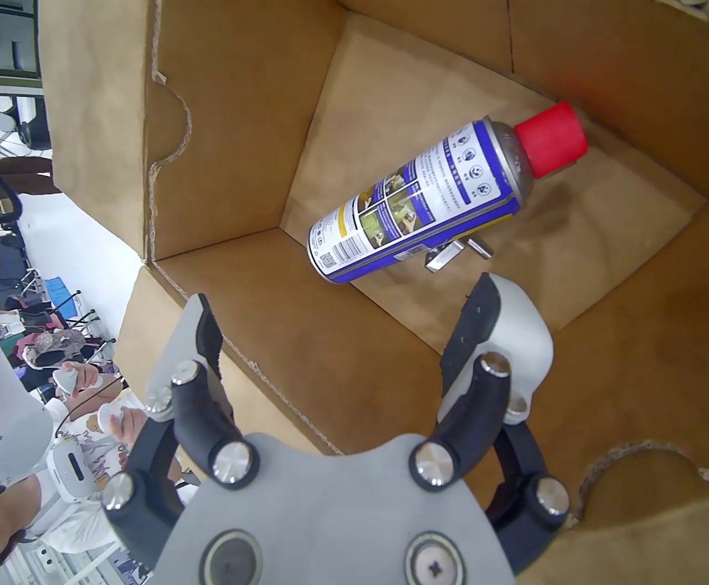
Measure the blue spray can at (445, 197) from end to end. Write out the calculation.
Actual span ≈ 19.6 cm
Edges: (321, 275), (576, 116)
Apparent span = √((576 - 321)² + (275 - 116)²) = 301 px
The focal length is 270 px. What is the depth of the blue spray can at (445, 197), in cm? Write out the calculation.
Distance from the camera = focal length · actual span / apparent span = 270 · 19.6 / 301 = 17.6 cm
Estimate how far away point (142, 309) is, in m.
0.213
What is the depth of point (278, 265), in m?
0.270
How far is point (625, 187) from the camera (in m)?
0.153
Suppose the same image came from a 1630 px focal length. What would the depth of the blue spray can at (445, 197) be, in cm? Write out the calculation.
Distance from the camera = focal length · actual span / apparent span = 1630 · 19.6 / 301 = 106.1 cm
